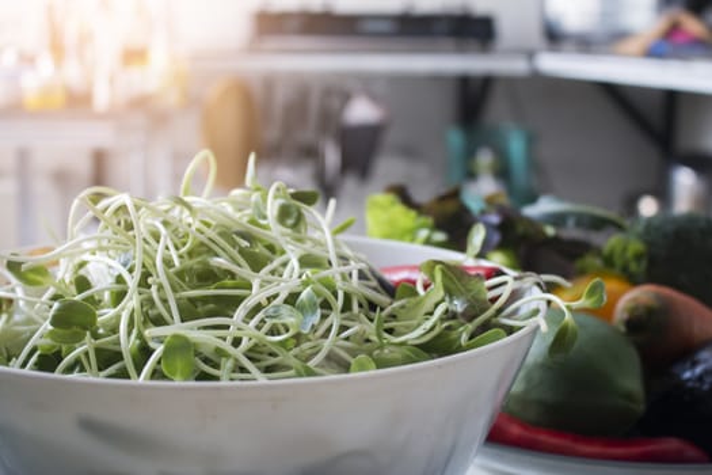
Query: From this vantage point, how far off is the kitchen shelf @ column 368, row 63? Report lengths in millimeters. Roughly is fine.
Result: About 3357 mm
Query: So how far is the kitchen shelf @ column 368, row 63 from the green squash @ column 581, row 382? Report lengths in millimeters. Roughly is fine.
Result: About 2494 mm
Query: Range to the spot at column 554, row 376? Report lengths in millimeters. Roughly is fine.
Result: About 907 mm
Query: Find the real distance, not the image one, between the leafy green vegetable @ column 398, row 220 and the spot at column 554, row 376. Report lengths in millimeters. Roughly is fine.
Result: About 303 mm
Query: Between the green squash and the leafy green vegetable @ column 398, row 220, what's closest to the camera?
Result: The green squash
